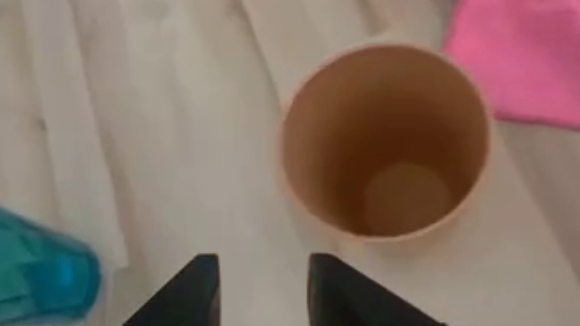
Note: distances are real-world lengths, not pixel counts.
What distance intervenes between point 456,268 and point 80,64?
0.32 m

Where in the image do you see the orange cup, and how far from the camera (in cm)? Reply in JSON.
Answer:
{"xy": [385, 140], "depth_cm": 32.7}

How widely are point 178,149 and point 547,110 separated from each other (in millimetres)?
232

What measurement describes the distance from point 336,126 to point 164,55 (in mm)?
198

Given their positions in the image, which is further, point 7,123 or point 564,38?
point 7,123

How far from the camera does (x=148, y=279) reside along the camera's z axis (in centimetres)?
38.0

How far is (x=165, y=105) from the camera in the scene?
1.373ft

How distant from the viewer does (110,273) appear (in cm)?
39.0

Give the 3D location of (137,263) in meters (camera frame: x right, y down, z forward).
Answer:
(-0.106, 0.069, 0.386)

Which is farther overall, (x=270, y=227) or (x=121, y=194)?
(x=121, y=194)

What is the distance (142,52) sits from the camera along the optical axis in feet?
1.44

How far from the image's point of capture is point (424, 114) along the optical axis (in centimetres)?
29.3

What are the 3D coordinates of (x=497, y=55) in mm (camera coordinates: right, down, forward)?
(120, -62, 355)

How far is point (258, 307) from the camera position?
1.163ft

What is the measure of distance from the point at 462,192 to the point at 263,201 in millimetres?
121

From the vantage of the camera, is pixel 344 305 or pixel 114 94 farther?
pixel 114 94

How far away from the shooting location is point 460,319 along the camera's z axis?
32.3cm

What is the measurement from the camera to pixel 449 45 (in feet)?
1.20
